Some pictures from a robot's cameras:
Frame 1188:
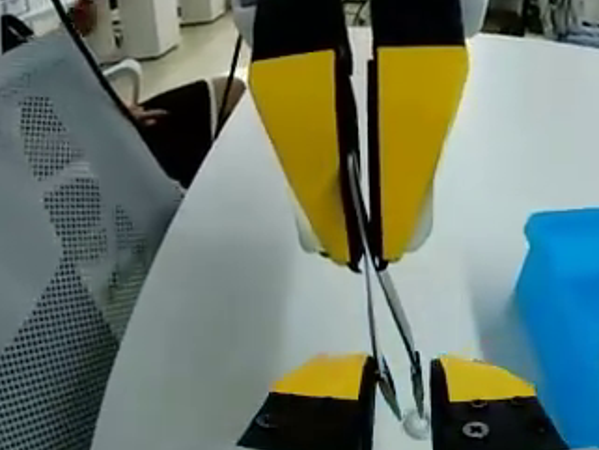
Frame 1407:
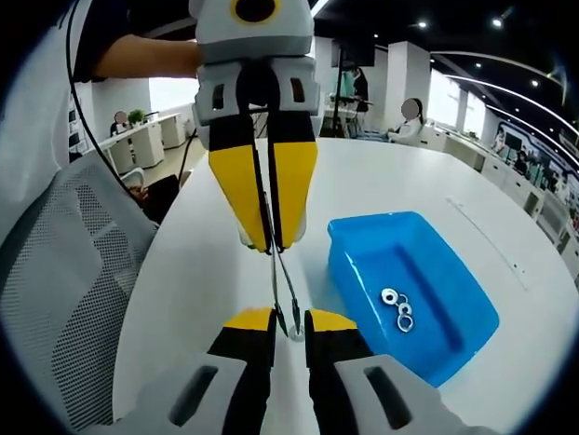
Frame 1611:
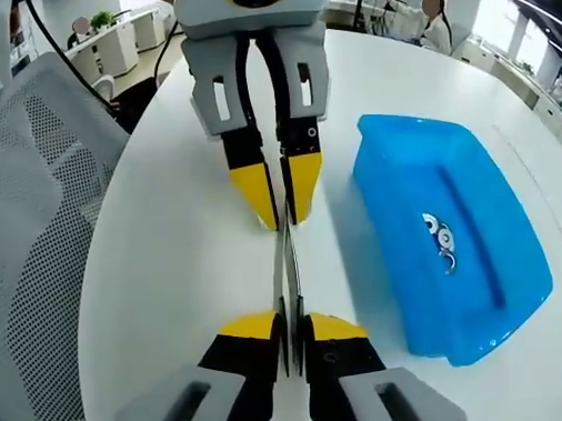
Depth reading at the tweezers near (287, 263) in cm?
Approximately 14.5 cm

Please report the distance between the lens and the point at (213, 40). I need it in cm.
Approximately 10.0 cm

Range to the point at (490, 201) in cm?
Approximately 13.9 cm

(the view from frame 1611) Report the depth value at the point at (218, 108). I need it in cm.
Approximately 11.7 cm

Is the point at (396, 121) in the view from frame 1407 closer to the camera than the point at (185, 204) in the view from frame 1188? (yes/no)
No

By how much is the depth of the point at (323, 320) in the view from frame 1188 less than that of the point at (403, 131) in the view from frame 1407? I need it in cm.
144.7 cm

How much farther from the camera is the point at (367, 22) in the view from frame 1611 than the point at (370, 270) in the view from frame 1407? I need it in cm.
129.0 cm

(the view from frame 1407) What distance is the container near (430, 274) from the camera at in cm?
Approximately 17.0 cm

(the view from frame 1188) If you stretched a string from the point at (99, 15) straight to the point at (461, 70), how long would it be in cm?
Approximately 379.5 cm

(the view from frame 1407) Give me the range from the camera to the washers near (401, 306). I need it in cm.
Approximately 15.2 cm

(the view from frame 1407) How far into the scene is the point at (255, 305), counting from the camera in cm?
Approximately 16.4 cm

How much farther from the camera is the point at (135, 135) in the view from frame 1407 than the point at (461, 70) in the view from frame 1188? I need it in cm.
216.8 cm

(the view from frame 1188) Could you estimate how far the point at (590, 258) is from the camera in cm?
Approximately 18.3 cm

